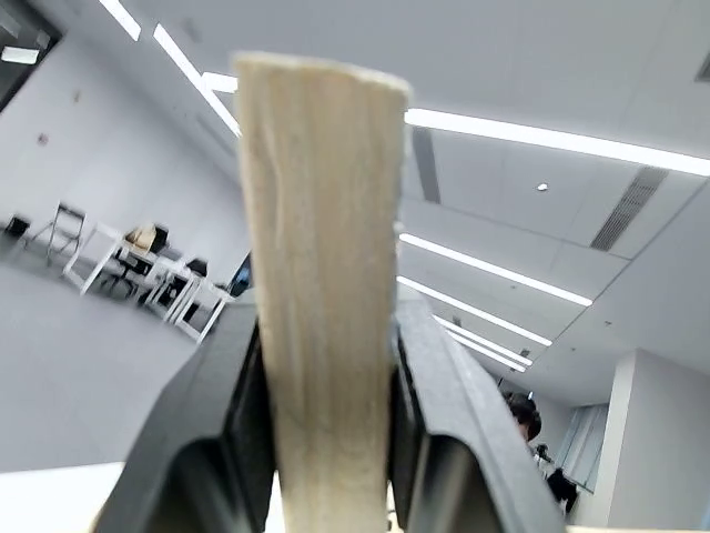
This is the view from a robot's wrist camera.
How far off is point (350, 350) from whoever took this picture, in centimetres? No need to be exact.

6 centimetres.

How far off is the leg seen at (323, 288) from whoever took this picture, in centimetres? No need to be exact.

6 centimetres.

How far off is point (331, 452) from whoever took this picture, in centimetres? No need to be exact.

7 centimetres.

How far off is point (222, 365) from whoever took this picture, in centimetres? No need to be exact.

6 centimetres.

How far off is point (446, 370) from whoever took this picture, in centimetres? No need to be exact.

6 centimetres.

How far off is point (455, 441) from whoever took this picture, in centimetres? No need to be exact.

5 centimetres.

